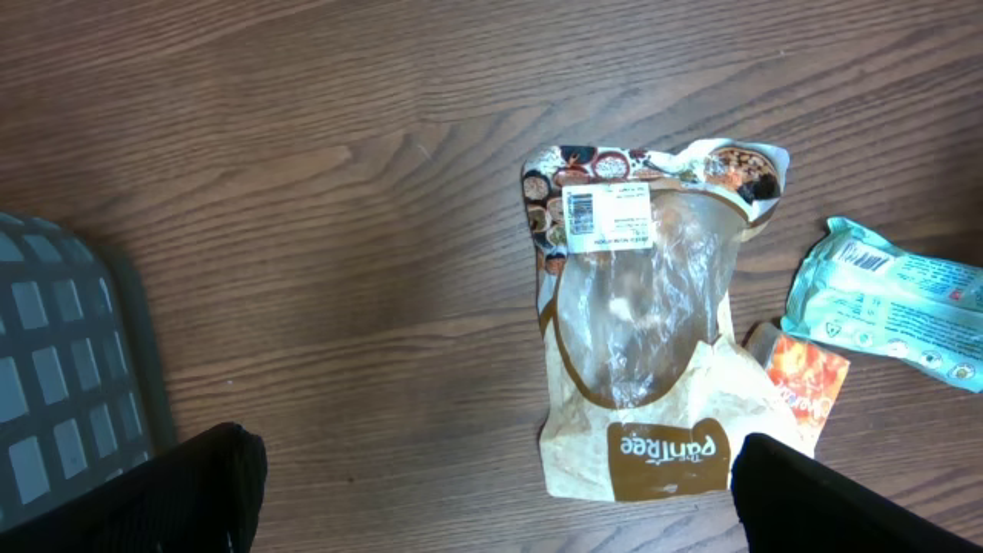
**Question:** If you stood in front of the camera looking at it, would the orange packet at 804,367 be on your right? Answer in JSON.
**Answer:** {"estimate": "no"}

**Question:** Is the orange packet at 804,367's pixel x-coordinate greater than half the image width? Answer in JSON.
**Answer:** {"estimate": "yes"}

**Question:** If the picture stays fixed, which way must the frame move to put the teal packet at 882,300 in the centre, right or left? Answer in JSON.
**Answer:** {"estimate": "right"}

